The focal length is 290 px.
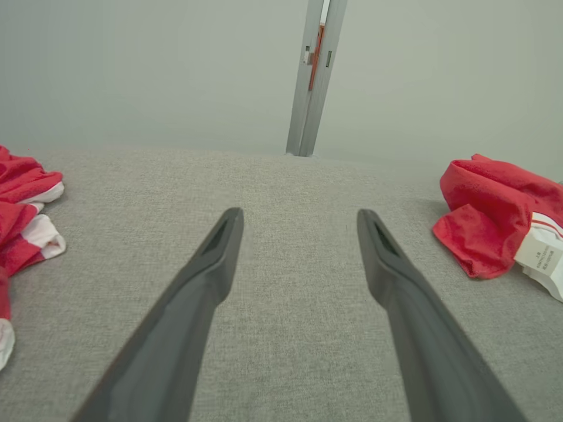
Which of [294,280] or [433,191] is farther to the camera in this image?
[433,191]

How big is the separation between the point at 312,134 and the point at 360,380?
2.100 feet

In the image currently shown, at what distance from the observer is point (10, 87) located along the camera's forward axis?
590mm

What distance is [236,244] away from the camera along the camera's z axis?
0.094 metres

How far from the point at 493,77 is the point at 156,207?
34.25 inches

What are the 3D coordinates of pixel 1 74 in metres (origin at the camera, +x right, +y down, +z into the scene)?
(-0.583, -0.284, 0.574)

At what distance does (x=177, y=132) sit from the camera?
2.268 ft

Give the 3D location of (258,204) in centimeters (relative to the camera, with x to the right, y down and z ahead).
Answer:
(-2.4, -0.8, 31.1)

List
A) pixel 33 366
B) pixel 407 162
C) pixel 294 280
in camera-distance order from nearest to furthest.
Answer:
pixel 33 366 → pixel 294 280 → pixel 407 162

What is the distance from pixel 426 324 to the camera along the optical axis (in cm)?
6.2

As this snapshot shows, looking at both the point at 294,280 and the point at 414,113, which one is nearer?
the point at 294,280

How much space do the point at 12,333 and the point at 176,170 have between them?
22.1cm

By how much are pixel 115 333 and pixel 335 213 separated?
0.739 ft

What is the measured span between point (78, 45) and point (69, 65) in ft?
0.162

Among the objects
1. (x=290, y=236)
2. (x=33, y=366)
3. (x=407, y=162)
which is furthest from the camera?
(x=407, y=162)

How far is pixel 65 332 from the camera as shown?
0.589ft

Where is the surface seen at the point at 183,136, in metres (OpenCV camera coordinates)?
(-0.238, -0.182, 0.700)

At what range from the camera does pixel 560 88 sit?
0.744 metres

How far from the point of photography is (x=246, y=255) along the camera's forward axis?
24.8cm

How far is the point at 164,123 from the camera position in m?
0.676

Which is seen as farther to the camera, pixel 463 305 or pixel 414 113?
pixel 414 113

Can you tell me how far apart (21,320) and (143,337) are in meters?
0.186

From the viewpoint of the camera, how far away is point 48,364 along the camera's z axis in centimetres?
16.5
